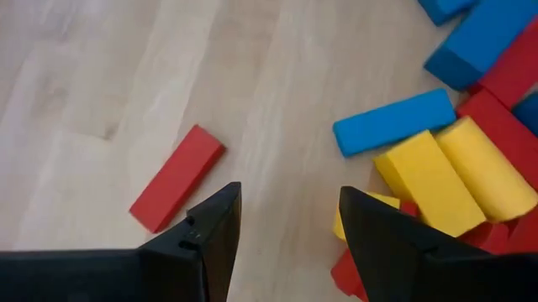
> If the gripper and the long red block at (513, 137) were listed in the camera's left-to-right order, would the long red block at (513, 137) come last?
yes
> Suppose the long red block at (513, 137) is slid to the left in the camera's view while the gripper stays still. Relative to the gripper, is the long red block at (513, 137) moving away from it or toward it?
toward it
